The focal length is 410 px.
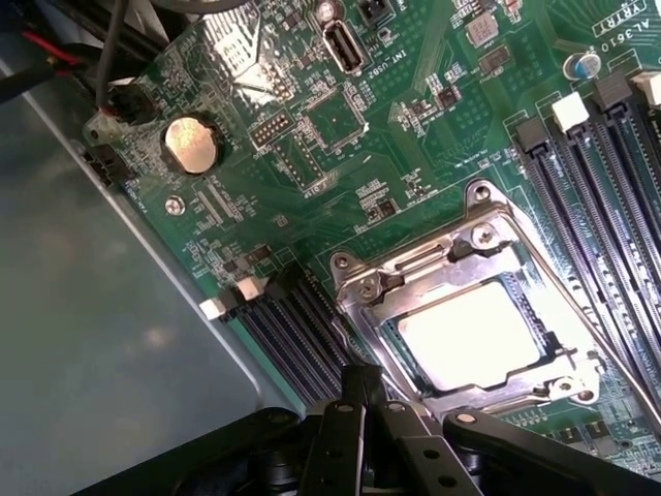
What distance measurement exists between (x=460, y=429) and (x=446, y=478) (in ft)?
0.077

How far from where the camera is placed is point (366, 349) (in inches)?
6.78

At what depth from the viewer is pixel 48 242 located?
0.433 ft

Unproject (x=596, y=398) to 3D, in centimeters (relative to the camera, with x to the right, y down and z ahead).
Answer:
(10.6, 5.8, 15.9)

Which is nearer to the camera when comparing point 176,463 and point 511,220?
point 176,463

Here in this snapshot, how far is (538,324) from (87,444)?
15.2 centimetres

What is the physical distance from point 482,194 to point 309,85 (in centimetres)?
6.9

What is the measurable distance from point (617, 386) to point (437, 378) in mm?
68

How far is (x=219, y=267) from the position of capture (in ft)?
0.563

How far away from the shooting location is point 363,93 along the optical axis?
0.131 m

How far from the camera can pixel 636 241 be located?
130mm

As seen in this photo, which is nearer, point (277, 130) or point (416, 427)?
point (416, 427)

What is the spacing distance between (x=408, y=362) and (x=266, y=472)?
84 millimetres

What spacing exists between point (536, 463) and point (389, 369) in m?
0.091

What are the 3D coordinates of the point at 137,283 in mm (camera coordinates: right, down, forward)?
(-74, 12, 155)

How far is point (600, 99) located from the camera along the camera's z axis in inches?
4.02

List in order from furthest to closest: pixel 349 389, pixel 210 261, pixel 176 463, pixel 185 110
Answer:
pixel 210 261
pixel 185 110
pixel 349 389
pixel 176 463

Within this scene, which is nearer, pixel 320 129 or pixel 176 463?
pixel 176 463

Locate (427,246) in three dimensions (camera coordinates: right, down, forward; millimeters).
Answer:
(34, -2, 143)

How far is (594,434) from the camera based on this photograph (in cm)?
16.7

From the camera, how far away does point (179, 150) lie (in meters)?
0.148

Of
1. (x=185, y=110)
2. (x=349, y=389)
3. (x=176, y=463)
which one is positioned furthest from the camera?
(x=185, y=110)

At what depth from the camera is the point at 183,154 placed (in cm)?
14.8
